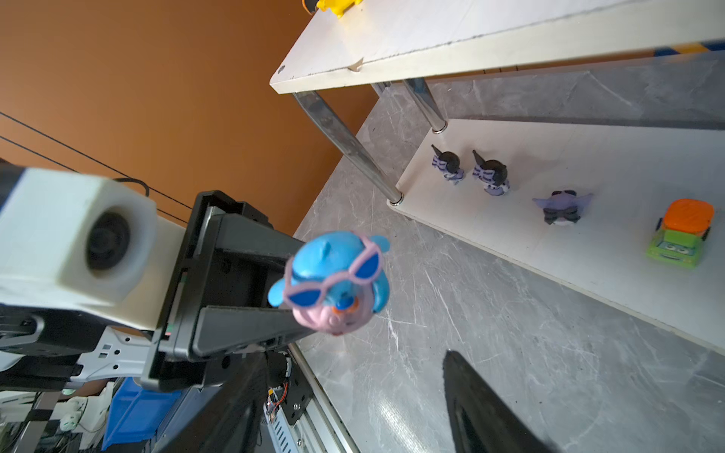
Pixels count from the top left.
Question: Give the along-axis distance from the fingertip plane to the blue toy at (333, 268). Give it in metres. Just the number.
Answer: 0.007

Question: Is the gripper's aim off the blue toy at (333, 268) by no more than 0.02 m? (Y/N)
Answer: N

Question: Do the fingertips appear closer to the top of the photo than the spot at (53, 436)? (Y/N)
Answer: Y

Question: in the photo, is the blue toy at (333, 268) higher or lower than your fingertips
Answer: higher

